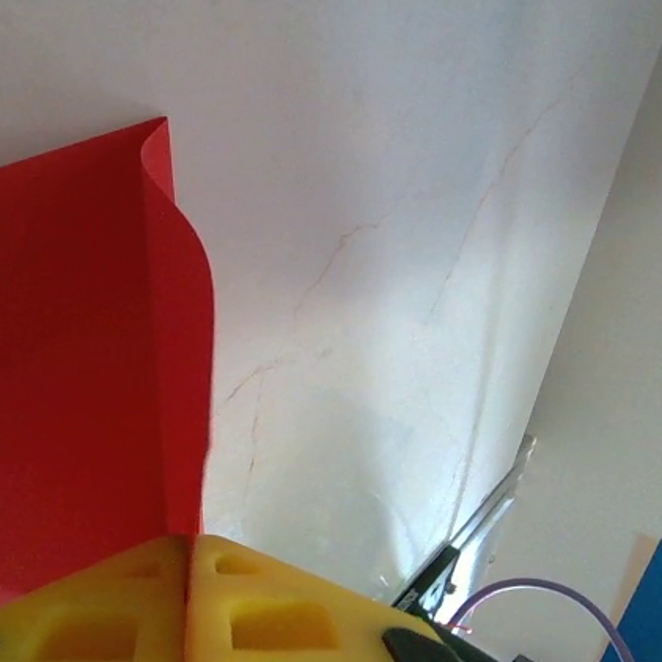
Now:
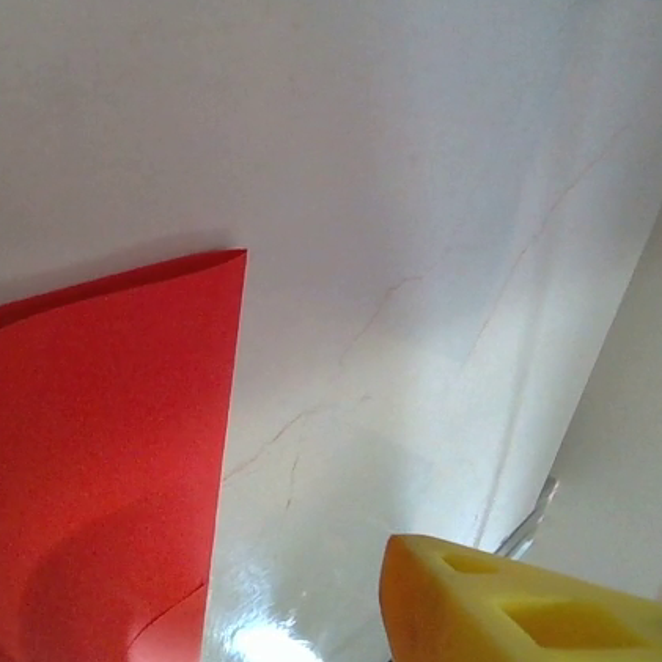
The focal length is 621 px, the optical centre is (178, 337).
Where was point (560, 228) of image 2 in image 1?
[520, 176]
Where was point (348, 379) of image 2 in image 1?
[305, 333]
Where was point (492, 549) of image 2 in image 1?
[473, 509]
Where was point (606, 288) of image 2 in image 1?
[571, 240]
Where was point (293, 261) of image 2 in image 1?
[232, 204]
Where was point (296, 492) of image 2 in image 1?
[259, 454]
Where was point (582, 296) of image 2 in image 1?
[547, 248]
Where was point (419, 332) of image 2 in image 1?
[378, 283]
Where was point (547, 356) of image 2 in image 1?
[516, 310]
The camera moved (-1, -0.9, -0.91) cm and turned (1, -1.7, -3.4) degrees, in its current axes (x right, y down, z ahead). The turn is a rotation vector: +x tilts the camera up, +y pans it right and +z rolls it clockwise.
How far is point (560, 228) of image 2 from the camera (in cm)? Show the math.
Same point in image 1: (520, 176)
Lens distortion: small
Corrected for the turn = (520, 176) rotated by (-1, 1.7, 3.4) degrees = (552, 206)
Parallax in y = 206 - 228 = -22 px
Pixels from centre = 206 - 337 = -131 px
Depth = (focal length * move down - pixels from centre * move ahead) / parallax = (621 * (-0.9) - (-131) * (-0.91)) / (-22) = (-558.9 - 119.21) / (-22) = -678.11 / (-22) = 30.8 cm
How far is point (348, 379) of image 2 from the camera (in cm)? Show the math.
Same point in image 1: (305, 333)
Lens distortion: small
Corrected for the turn = (305, 333) rotated by (-1, 1.7, 3.4) degrees = (324, 352)
Parallax in y = 352 - 379 = -27 px
Pixels from centre = 352 - 337 = 15 px
Depth = (focal length * move down - pixels from centre * move ahead) / parallax = (621 * (-0.9) - 15 * (-0.91)) / (-27) = (-558.9 - (-13.65)) / (-27) = -545.25 / (-27) = 20.2 cm
